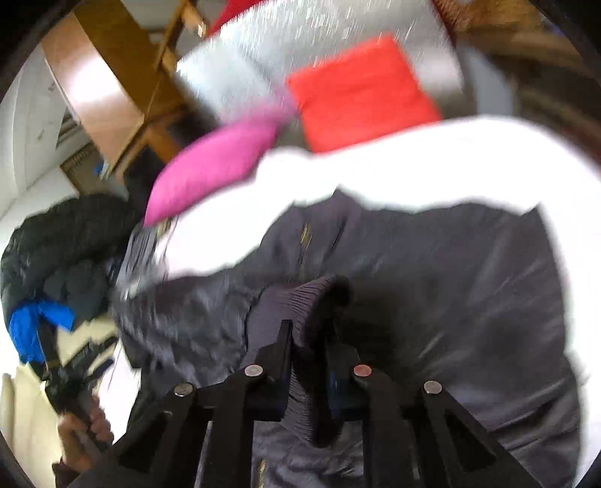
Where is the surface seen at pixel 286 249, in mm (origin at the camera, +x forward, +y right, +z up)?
(302, -23, 19)

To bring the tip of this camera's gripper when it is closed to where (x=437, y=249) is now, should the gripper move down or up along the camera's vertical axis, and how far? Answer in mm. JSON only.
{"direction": "up", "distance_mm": 50}

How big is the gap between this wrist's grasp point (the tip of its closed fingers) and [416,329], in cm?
8.6

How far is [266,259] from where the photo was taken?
1.019 feet

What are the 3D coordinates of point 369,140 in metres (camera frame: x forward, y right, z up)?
(0.499, 0.160, 0.305)

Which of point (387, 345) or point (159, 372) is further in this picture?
point (159, 372)

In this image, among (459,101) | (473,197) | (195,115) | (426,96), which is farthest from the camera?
(195,115)

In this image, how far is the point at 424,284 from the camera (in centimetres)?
17.1

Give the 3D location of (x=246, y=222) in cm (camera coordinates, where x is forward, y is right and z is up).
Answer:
(48.3, -12.4, 8.9)

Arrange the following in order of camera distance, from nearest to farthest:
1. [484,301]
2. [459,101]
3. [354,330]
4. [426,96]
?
[484,301] → [354,330] → [426,96] → [459,101]

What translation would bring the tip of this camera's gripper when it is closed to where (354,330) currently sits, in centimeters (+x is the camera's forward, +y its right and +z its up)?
(4.8, 3.9, -1.7)

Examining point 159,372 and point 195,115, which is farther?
point 195,115

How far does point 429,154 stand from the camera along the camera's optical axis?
0.332 m

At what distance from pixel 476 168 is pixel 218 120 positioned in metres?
0.908

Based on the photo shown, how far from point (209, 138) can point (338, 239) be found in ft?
1.815

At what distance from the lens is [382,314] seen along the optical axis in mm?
175

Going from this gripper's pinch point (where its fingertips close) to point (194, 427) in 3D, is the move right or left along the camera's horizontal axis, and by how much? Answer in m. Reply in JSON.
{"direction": "left", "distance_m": 0.035}

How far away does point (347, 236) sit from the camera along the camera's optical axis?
25.9 cm

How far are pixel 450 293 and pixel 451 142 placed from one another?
353 millimetres

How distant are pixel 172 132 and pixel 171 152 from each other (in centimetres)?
9.1

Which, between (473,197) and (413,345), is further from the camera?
(473,197)

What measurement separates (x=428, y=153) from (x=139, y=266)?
76.4 centimetres

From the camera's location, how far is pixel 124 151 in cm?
65.2

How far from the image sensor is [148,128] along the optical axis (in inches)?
23.31

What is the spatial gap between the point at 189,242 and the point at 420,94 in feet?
2.437

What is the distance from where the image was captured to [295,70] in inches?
23.10

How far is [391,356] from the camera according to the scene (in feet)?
0.493
